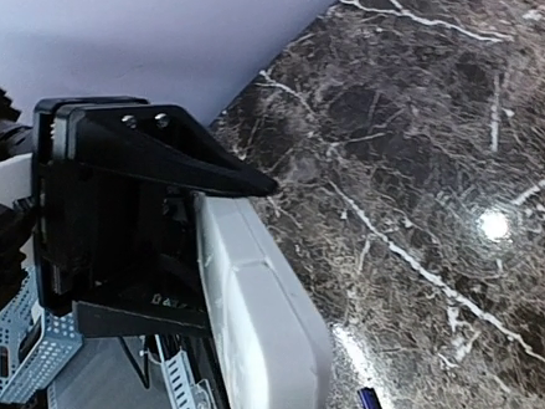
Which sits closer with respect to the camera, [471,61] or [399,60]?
[471,61]

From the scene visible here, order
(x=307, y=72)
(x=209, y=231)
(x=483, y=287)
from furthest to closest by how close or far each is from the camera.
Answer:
(x=307, y=72) > (x=483, y=287) > (x=209, y=231)

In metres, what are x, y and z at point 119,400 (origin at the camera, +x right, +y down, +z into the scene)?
(-0.221, 0.276, 0.538)

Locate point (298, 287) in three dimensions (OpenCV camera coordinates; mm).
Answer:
(6, 18, 93)

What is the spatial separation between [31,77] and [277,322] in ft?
2.064

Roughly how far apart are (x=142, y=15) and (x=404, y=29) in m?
0.360

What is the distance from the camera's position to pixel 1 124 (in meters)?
0.202

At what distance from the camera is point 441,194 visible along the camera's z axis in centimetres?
35.5

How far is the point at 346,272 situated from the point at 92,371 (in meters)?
0.471

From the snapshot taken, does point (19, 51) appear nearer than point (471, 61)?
No

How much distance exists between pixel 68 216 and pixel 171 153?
0.056 m

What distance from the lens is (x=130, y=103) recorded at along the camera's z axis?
177 mm

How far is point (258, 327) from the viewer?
0.080 m

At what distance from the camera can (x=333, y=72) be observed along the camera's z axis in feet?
1.689

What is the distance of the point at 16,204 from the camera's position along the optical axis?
0.534ft

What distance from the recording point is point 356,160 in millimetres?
436

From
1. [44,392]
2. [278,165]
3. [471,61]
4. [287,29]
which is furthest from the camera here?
[44,392]

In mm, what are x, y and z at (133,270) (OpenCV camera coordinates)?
(-71, 33, 207)

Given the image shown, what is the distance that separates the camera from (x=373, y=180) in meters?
0.412

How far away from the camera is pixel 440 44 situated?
420 mm

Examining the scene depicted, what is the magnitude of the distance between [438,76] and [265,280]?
0.387m

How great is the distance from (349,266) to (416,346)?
10.3 centimetres

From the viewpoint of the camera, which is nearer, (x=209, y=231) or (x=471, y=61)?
(x=209, y=231)
